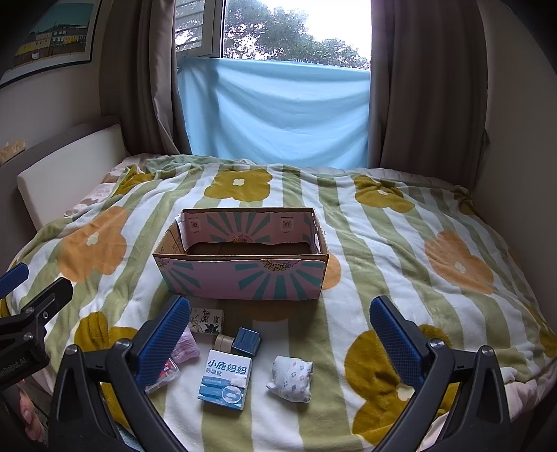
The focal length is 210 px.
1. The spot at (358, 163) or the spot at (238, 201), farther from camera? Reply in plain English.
I think the spot at (358, 163).
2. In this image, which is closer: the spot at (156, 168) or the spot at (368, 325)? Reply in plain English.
The spot at (368, 325) is nearer.
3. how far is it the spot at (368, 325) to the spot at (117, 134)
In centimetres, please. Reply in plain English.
Roughly 132.0 cm in a straight line.
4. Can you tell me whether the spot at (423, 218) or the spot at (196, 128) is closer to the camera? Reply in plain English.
It's the spot at (423, 218).
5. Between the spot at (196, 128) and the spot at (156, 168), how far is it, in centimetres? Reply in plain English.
About 41.9 cm.
